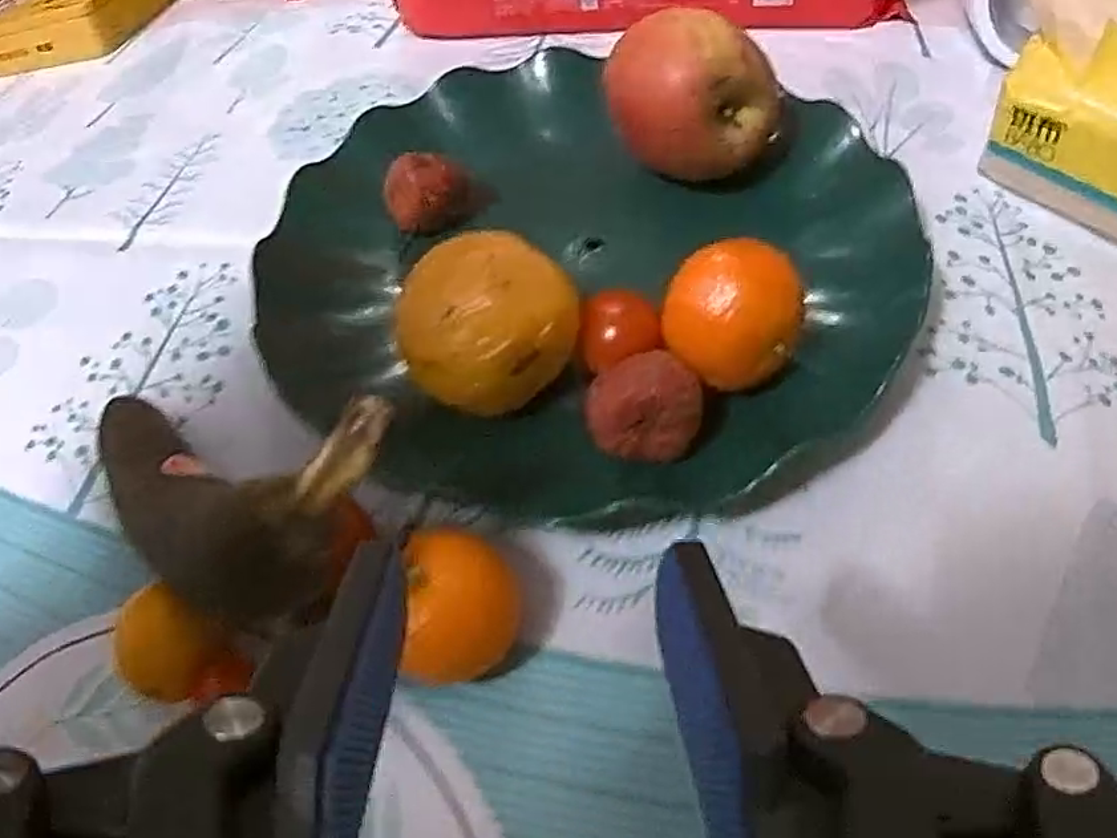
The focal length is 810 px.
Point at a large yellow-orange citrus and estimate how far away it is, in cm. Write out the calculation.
Position in the image: (486, 320)
Opposite edges: (425, 395), (544, 254)
Apparent size = √((544 - 425)² + (395 - 254)²) = 185 px
True size ≈ 5.4 cm
Depth = focal length × true size / apparent size = 810 × 5.4 / 185 = 23.6 cm
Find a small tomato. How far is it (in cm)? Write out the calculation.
Position in the image: (615, 324)
Opposite edges: (579, 342), (657, 310)
Apparent size = √((657 - 579)² + (342 - 310)²) = 84 px
True size ≈ 2.6 cm
Depth = focal length × true size / apparent size = 810 × 2.6 / 84 = 25.1 cm
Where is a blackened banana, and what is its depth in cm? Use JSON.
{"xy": [213, 522], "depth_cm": 18.0}
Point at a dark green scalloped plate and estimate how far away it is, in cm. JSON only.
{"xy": [870, 234], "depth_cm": 27.7}
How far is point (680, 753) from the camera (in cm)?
18.4
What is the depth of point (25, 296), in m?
0.345
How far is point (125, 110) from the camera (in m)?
0.461
